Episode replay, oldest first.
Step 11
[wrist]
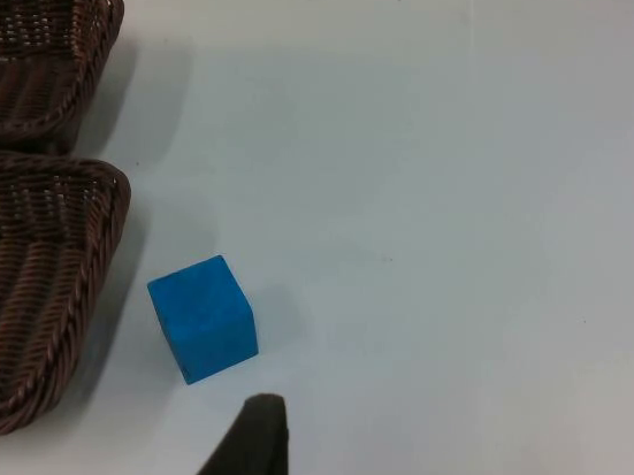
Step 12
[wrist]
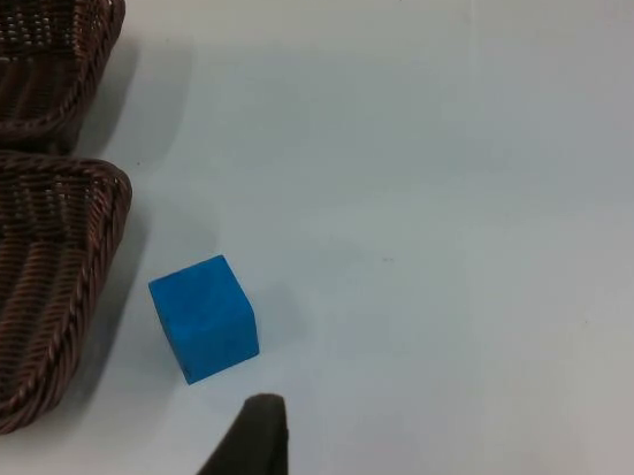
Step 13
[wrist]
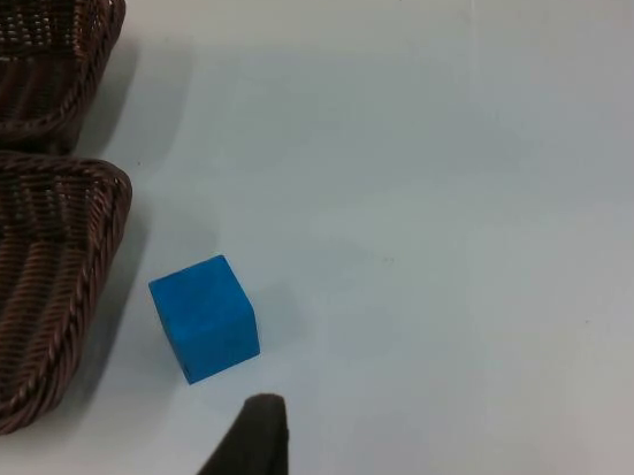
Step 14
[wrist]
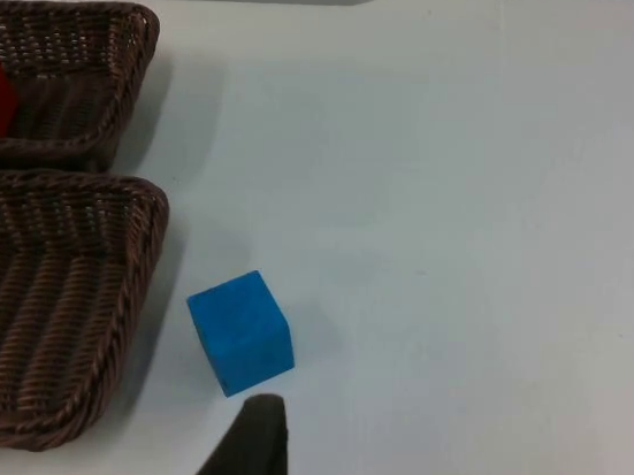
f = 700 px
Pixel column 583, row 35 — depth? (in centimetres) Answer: In camera coordinates, pixel column 583, row 35 has a depth of 67.8 cm.
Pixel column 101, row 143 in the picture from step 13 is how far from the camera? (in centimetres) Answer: The depth of pixel column 101, row 143 in the picture from step 13 is 57.9 cm.
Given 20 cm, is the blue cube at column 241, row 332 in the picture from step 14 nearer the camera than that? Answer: no
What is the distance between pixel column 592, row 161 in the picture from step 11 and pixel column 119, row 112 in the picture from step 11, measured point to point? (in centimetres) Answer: The vector from pixel column 592, row 161 in the picture from step 11 to pixel column 119, row 112 in the picture from step 11 has a length of 39.2 cm.
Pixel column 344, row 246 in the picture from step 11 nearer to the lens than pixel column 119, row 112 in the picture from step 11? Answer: yes
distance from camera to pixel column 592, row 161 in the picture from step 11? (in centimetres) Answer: The z-distance from the camera to pixel column 592, row 161 in the picture from step 11 is 55.9 cm.
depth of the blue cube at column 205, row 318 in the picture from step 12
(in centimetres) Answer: From where the picture was taken, the blue cube at column 205, row 318 in the picture from step 12 is about 40.6 cm away.
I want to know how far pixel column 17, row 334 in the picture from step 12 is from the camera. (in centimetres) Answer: The camera sees pixel column 17, row 334 in the picture from step 12 at a depth of 44.1 cm.
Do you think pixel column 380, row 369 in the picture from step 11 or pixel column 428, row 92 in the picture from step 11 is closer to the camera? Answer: Of pixel column 380, row 369 in the picture from step 11 and pixel column 428, row 92 in the picture from step 11, nearest the camera position is pixel column 380, row 369 in the picture from step 11.
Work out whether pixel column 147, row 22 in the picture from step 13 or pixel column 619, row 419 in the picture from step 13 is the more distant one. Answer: Measured from the camera, the farther of pixel column 147, row 22 in the picture from step 13 and pixel column 619, row 419 in the picture from step 13 is pixel column 147, row 22 in the picture from step 13.
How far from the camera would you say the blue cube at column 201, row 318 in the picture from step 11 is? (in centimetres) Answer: Along the camera's viewing axis, the blue cube at column 201, row 318 in the picture from step 11 is 40.6 cm out.
